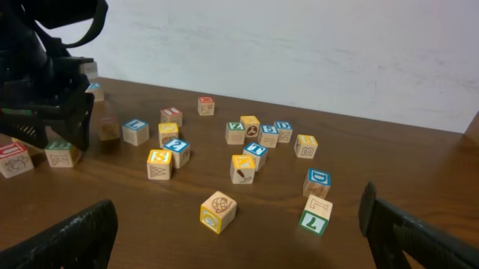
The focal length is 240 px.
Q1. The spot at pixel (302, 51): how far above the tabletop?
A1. It's 0.136 m up.

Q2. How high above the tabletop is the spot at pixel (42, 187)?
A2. Its height is 0.000 m.

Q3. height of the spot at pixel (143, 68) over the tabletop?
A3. It's 0.040 m up.

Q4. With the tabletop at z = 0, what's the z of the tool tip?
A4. The tips are 0.164 m up.

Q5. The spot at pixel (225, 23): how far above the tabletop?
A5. Its height is 0.170 m.

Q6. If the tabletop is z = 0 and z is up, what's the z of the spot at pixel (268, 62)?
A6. It's 0.099 m up.

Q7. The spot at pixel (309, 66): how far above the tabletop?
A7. It's 0.105 m up.

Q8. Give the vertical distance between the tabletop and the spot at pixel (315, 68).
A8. Its height is 0.103 m.

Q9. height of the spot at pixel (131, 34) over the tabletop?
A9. It's 0.116 m up.

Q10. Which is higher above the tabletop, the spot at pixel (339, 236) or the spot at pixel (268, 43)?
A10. The spot at pixel (268, 43) is higher.

